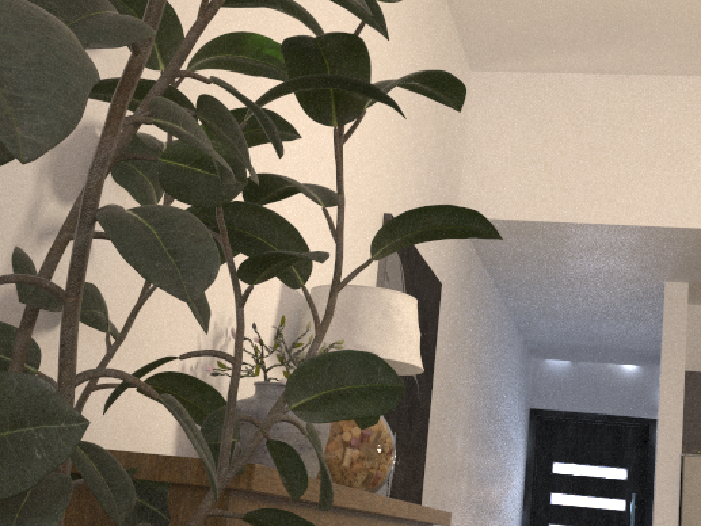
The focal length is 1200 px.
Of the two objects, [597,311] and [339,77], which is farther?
[597,311]

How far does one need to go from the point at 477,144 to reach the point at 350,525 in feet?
13.2

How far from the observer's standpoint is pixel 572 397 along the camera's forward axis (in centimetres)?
1049

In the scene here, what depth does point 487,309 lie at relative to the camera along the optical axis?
7562mm

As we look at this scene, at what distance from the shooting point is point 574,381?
1052cm

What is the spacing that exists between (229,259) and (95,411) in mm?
805

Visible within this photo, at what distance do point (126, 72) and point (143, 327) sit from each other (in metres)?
1.51

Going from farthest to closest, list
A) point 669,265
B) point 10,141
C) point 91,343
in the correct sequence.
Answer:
point 669,265, point 91,343, point 10,141

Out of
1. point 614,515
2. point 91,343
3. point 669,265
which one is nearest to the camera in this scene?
point 91,343

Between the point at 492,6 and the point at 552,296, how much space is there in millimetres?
2821

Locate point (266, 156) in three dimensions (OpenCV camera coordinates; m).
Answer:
(-0.22, -0.28, 3.18)

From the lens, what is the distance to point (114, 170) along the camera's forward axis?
2267 mm

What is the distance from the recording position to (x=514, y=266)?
7221 mm

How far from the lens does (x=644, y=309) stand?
806 centimetres

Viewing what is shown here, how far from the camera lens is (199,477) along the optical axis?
1778 millimetres

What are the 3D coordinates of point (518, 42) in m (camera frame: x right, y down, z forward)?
(0.85, -1.11, 6.00)

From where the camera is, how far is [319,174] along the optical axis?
12.1 feet

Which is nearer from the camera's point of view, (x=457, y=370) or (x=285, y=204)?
(x=285, y=204)

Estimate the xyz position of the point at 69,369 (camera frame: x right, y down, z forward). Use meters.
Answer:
(-0.25, 0.09, 1.08)

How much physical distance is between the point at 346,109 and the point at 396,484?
3390 millimetres

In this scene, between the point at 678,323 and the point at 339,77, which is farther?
the point at 678,323

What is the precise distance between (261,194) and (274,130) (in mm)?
425

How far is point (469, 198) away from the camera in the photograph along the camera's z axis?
6.28 meters
